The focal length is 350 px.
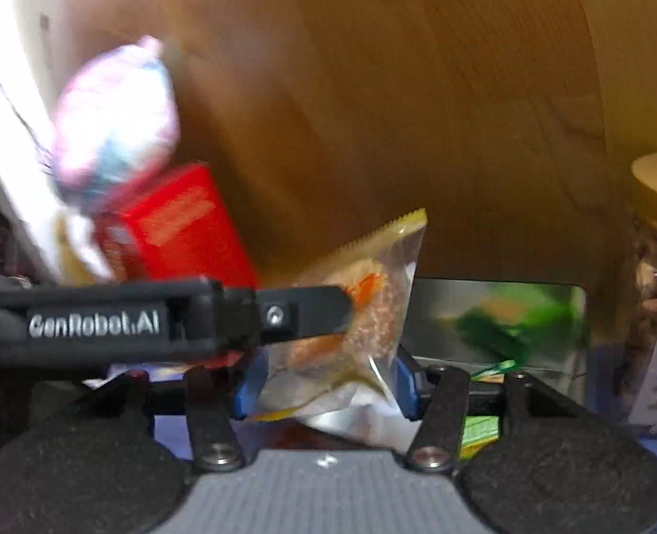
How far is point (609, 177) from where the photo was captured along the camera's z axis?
158 millimetres

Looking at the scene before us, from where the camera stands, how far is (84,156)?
22.5 centimetres

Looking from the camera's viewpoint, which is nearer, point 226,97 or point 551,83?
point 551,83

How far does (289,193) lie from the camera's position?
0.31 metres

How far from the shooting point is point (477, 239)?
9.42 inches

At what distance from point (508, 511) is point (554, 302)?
182mm

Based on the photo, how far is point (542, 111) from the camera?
161 millimetres

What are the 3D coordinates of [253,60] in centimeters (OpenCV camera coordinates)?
(-5.8, -16.0, 23.8)

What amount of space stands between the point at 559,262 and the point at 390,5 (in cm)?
20.1

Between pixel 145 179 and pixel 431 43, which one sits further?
pixel 145 179

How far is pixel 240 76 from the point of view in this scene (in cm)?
25.6

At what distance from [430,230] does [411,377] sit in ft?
0.59

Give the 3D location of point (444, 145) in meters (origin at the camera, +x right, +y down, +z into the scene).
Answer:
(0.075, -0.078, 0.209)

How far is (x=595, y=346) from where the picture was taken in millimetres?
214

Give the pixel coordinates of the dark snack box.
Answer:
[491,322]

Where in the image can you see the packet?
[372,304]

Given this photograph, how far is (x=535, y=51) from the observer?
0.14m

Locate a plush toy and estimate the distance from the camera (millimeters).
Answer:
(112, 121), 234 millimeters

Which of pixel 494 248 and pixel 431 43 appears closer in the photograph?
pixel 431 43

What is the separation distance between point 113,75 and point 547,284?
0.37m
